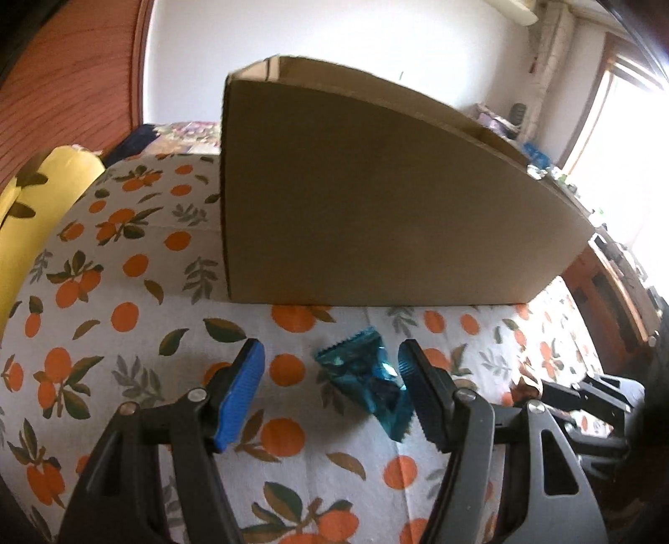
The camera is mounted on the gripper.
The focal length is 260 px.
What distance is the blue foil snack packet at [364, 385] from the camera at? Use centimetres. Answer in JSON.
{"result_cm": 11.7}
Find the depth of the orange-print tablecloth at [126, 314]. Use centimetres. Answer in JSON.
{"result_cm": 11.7}
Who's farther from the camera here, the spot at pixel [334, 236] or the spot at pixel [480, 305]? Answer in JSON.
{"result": "spot at pixel [480, 305]"}
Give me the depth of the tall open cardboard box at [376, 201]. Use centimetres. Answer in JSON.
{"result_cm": 9.8}
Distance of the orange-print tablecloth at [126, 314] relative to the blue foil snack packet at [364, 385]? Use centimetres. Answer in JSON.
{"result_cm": 14.4}
